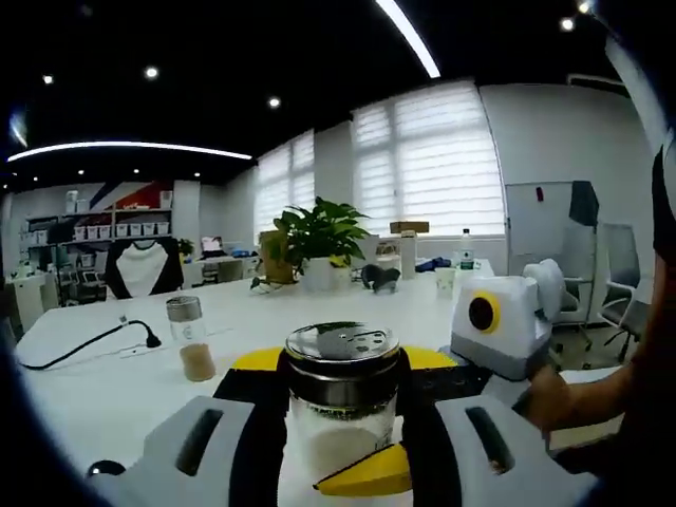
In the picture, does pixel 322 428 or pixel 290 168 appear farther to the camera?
pixel 290 168

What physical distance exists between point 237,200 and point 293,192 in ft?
6.36

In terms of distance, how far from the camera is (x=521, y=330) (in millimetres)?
91

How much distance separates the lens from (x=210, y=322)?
1.571ft

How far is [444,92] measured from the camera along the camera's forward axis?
186.6 centimetres

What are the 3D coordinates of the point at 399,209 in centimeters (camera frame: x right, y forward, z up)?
(59.8, 236.4, 45.9)

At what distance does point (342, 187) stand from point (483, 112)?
1945mm

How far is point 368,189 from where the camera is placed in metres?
2.57

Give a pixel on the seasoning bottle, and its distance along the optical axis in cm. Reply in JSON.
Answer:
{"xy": [340, 408], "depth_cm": 7.8}

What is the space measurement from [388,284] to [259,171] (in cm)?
403.3

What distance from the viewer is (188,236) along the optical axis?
4.01 meters

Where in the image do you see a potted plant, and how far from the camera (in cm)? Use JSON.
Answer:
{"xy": [322, 238], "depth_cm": 83.3}

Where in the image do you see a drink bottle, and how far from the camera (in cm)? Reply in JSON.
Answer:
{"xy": [465, 248], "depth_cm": 91.4}

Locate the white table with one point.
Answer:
[94,401]

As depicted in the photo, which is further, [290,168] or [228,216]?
[228,216]

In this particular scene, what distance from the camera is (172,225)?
3.70 meters

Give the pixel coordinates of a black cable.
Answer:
(87, 344)

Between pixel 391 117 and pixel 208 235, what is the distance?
14.863 ft

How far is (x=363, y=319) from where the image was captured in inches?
20.45

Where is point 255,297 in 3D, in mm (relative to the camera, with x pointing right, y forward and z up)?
(-334, 768, -170)

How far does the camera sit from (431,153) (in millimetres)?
2087

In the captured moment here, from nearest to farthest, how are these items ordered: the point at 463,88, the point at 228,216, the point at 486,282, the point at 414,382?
the point at 414,382 < the point at 486,282 < the point at 463,88 < the point at 228,216
